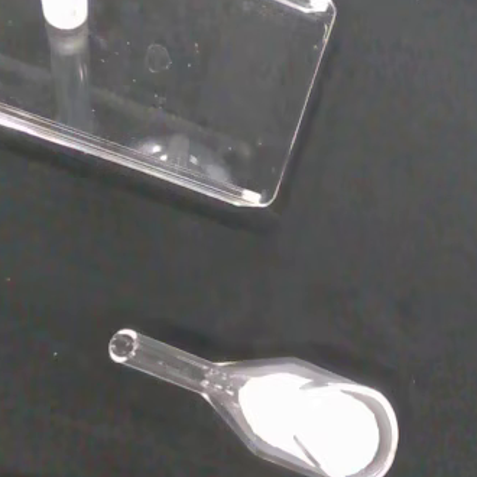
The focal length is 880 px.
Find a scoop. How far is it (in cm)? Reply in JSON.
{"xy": [299, 427], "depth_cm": 31.9}
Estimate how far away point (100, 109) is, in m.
0.340
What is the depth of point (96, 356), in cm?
31.5
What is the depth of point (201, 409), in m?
0.318
